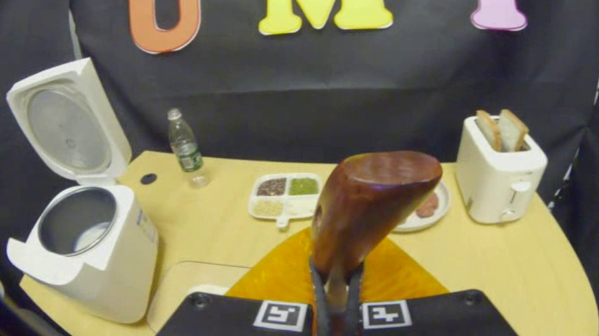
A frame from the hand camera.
Question: How far does the camera sit from the table at [528, 276]?
[A] 7.6 in [B] 12.2 in
Answer: B

Question: Depth of the dark wooden spoon at [372, 200] from the viewer?
[A] 2.9 in [B] 4.5 in
Answer: A

Question: what depth is the spot at pixel [391, 190] at
[A] 0.8 in [B] 1.5 in [C] 2.8 in [D] 5.2 in
Answer: C

Question: Work out how far the spot at pixel [129, 51] is from the camera's viewpoint.
[A] 18.5 in [B] 28.4 in
Answer: B

Question: how far the dark wooden spoon at [372, 200] from the table at [528, 276]
[A] 33.8 in [B] 109.6 in [C] 18.8 in [D] 60.9 in
Answer: C

Question: need distance the spot at pixel [391, 190] to the spot at pixel [295, 92]
[A] 27.7 in [B] 44.5 in
Answer: A

Question: So how far away from us is the spot at pixel [154, 272] in this picture?
[A] 17.7 in [B] 8.2 in
Answer: A

